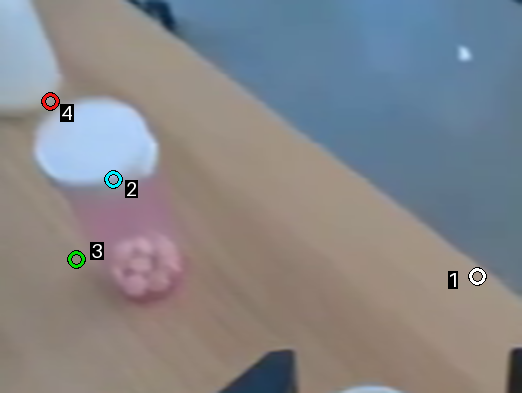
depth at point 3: 237 millimeters
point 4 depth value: 273 millimeters
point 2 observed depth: 169 millimeters
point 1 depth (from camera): 218 millimeters
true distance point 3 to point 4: 68 millimeters
